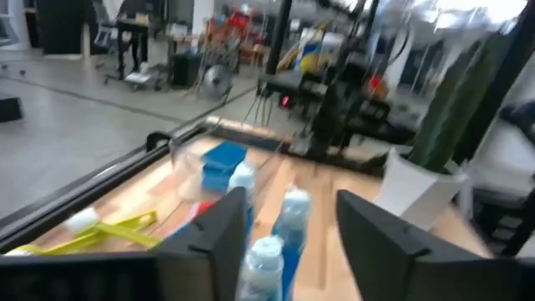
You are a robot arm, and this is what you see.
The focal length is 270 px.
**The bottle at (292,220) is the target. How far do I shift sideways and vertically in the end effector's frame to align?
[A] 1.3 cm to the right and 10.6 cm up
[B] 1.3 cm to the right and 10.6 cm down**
B

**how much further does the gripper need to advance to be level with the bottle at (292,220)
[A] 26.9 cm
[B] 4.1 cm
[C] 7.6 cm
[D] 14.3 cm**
D

